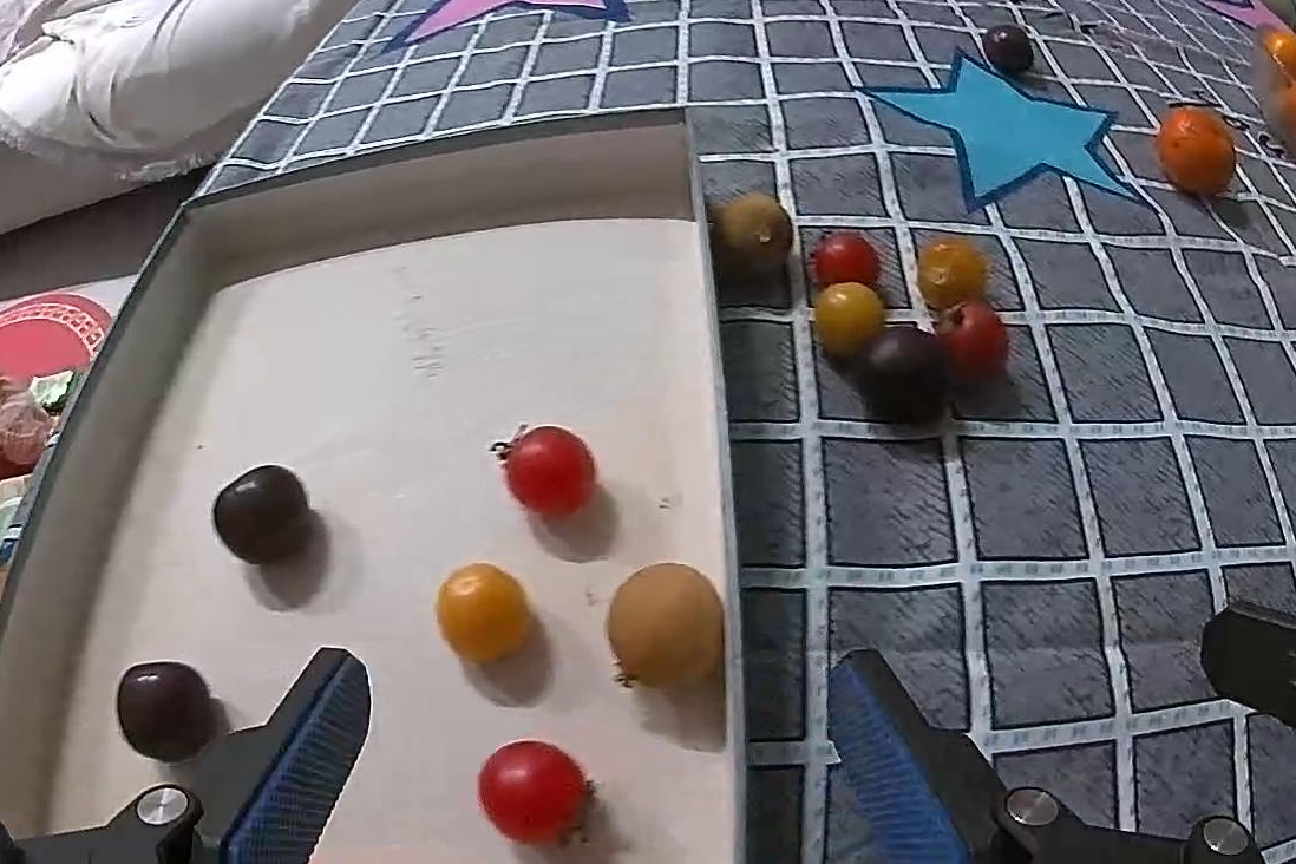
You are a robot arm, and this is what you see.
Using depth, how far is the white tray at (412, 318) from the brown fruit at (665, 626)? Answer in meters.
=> ~0.143 m
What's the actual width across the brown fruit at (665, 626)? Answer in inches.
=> ~1.0 in
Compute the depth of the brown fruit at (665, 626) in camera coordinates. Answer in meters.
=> ~0.146 m
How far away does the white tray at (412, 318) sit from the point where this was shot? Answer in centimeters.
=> ~23.5 cm
